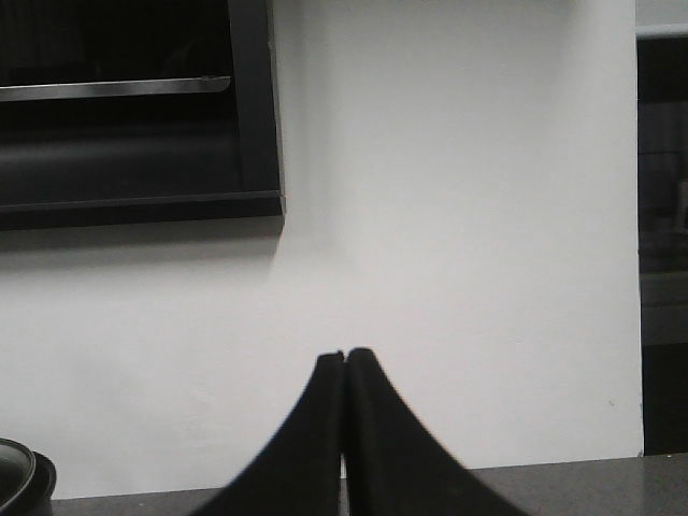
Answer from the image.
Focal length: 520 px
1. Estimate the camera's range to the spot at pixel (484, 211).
approximately 23.8in
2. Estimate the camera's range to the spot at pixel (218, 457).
approximately 24.2in
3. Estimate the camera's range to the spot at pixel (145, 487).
approximately 24.2in
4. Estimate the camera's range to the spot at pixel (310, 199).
approximately 23.4in
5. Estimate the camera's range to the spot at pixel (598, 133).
approximately 23.5in
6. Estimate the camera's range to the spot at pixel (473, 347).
approximately 24.4in
